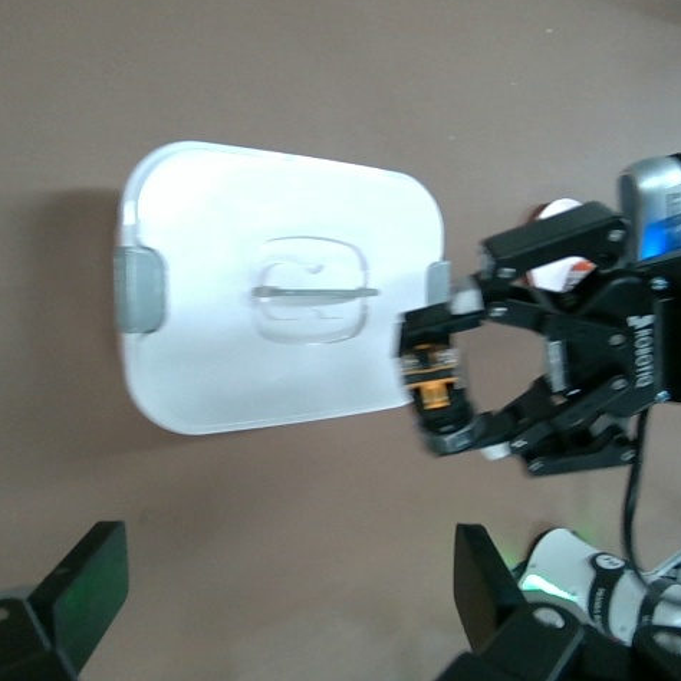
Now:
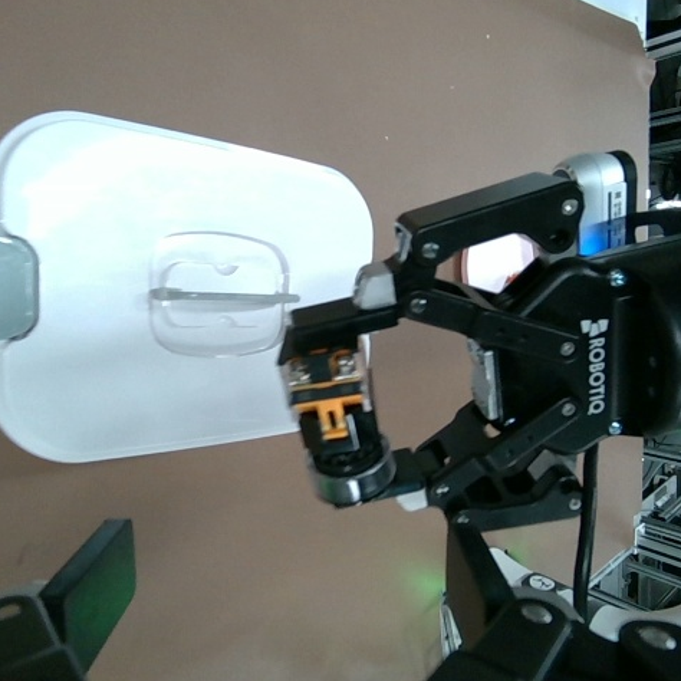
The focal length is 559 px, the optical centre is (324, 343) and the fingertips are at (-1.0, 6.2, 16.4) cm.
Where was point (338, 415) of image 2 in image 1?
[436, 392]
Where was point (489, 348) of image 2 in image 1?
[554, 339]
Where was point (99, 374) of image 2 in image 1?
[214, 360]
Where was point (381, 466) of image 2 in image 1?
[472, 425]
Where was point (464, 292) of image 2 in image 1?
[533, 297]
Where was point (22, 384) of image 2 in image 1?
[155, 370]
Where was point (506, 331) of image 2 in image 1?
[567, 328]
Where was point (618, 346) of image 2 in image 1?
[661, 336]
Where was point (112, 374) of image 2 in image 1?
[224, 360]
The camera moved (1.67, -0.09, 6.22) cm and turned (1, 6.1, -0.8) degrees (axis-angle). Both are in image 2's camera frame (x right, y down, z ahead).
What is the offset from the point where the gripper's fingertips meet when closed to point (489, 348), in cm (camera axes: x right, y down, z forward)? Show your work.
In image 1: (554, 339)
Lens distortion: small
Corrected for the turn = (554, 339) rotated by (-1, -6.1, 0.8) degrees = (487, 351)
Disparity in y = 351 - 348 = 3 px, too small to triangulate
Depth ~ 20.1 cm
Right of the camera = (x - centre x) * depth / focal length = (489 - 324) * 20.1 / 559 = 5.9 cm
Down from the camera = (y - centre y) * depth / focal length = (348 - 343) * 20.1 / 559 = 0.2 cm
From the fingertips = (right, down, depth) - fingertips = (5.9, 0.2, 20.1) - (-1.0, 6.2, 16.4) = (6.9, -6.0, 3.7) cm
Between the fingers? no
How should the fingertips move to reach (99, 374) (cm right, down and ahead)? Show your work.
In image 1: (214, 360)
Lens distortion: small
Corrected for the turn = (214, 360) rotated by (-1, -6.1, 0.8) degrees = (150, 368)
Disparity in x = 150 - 99 = 51 px
Pixels from centre = 150 - 324 = -174 px
Depth = (focal length * move right - pixels from centre * move ahead) / disparity = (559 * 1.67 - (-174) * 6.22) / 51 = (933.53 - (-1082.28)) / 51 = 2015.81 / 51 = 39.5 cm
Right of the camera = (x - centre x) * depth / focal length = (99 - 324) * 39.5 / 559 = -15.9 cm
Down from the camera = (y - centre y) * depth / focal length = (374 - 343) * 39.5 / 559 = 2.2 cm
From the fingertips = (right, down, depth) - fingertips = (-15.9, 2.2, 39.5) - (-1.0, 6.2, 16.4) = (-14.9, -4.0, 23.1) cm
Between the fingers? no
